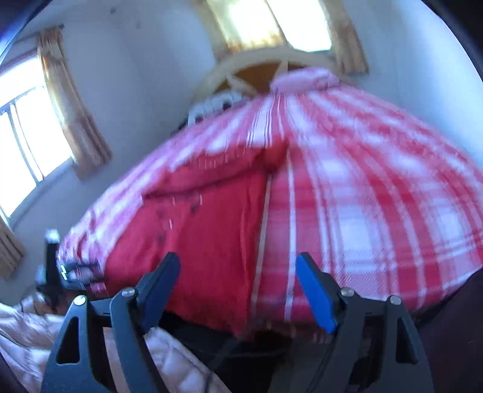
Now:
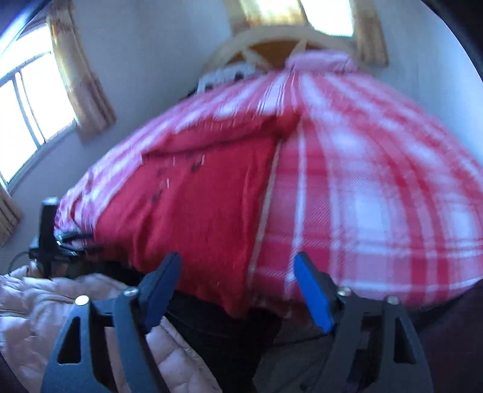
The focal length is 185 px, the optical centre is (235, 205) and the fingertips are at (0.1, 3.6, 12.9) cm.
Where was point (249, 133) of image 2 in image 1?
[241, 169]
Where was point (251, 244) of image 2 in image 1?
[251, 277]
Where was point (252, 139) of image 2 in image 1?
[245, 176]
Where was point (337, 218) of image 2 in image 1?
[327, 245]
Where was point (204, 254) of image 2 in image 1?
[211, 289]
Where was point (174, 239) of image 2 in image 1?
[182, 277]
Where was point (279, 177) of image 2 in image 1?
[272, 212]
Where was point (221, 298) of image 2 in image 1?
[230, 325]
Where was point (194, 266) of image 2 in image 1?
[202, 300]
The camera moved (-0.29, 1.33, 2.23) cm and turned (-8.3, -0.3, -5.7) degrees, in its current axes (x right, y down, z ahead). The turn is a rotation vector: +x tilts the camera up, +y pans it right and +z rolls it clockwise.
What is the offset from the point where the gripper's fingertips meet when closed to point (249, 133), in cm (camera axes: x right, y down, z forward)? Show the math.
Same point in image 1: (241, 169)
Lens distortion: small
Corrected for the turn = (241, 169) rotated by (8.3, 0.3, 5.7) degrees = (247, 141)
Disparity in y = 141 - 133 = 8 px, too small to triangulate
Estimated depth ≈ 32.9 cm
Right of the camera ≈ 2.7 cm
Down from the camera ≈ -13.5 cm
From the fingertips = (right, down, depth) - fingertips = (2.7, -13.5, 32.9) - (0.1, 3.6, 12.9) = (2.6, -17.1, 20.0) cm
Is that point where the fingertips would close? no
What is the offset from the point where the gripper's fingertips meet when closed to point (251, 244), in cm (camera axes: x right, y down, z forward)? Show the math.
Same point in image 1: (251, 277)
Lens distortion: small
Corrected for the turn = (251, 277) rotated by (8.3, 0.3, 5.7) degrees = (246, 249)
Disparity in x = 246 - 251 = -5 px, too small to triangulate
Estimated depth ≈ 16.2 cm
Right of the camera = (x - centre x) * depth / focal length = (251 - 235) * 16.2 / 185 = 1.4 cm
Down from the camera = (y - centre y) * depth / focal length = (244 - 205) * 16.2 / 185 = 3.4 cm
From the fingertips = (right, down, depth) - fingertips = (1.4, 3.4, 16.2) - (0.1, 3.6, 12.9) = (1.3, -0.2, 3.3) cm
Is that point where the fingertips would close? no
